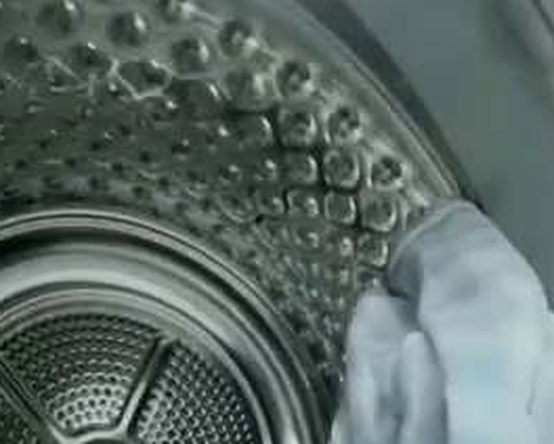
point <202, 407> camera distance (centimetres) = 38
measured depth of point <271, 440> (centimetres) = 36
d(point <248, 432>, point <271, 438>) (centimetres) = 3
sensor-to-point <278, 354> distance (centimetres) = 39
